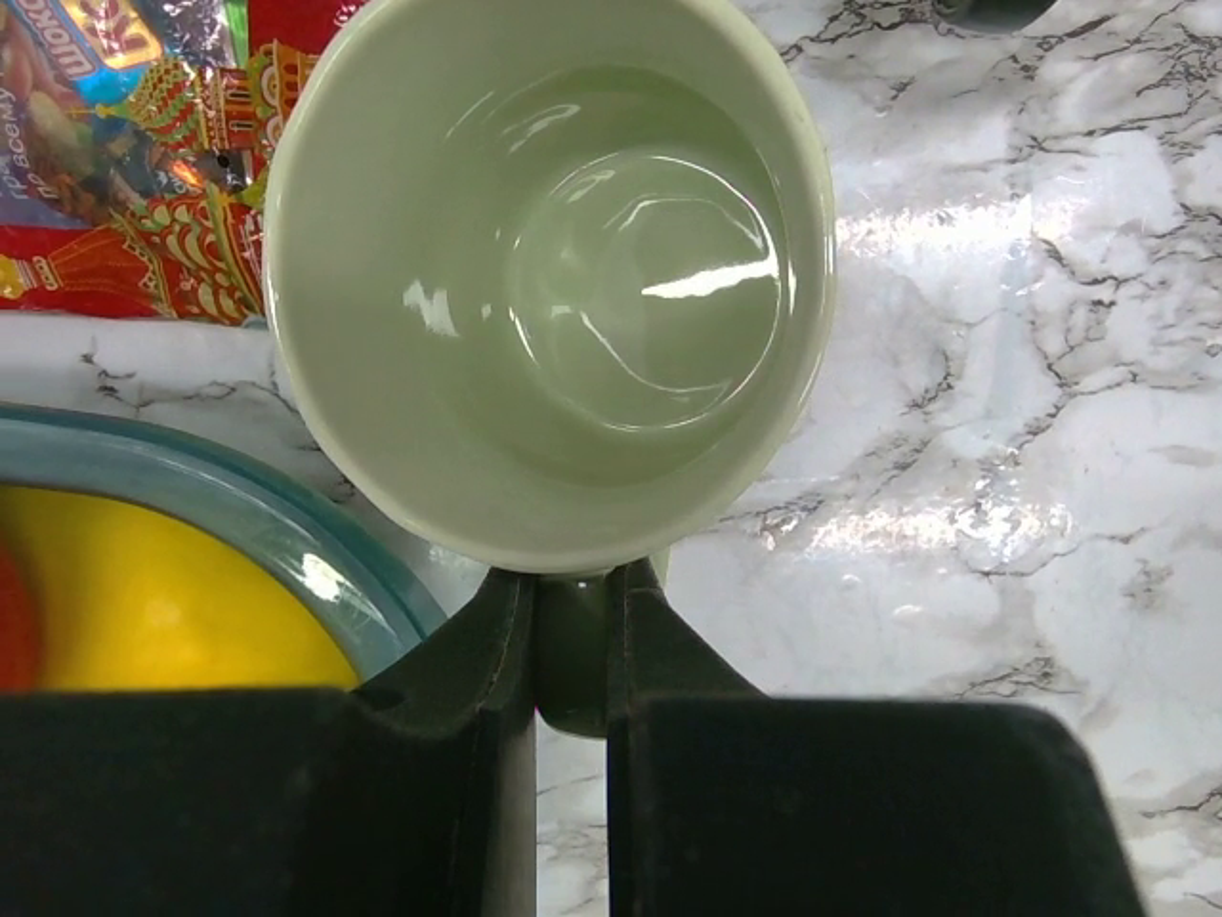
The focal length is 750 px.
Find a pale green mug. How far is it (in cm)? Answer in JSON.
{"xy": [548, 224], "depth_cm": 15.1}
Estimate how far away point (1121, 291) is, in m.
0.214
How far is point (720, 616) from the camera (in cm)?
23.1
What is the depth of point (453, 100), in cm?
11.9
